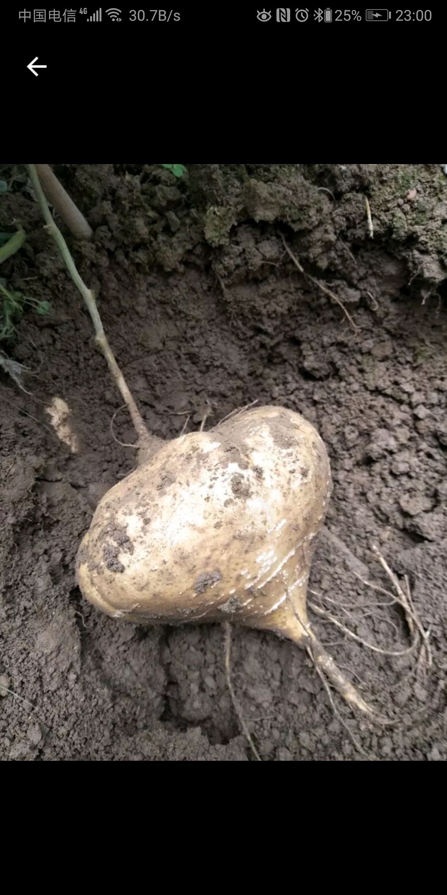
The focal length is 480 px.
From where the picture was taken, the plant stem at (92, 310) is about 0.25 meters away.
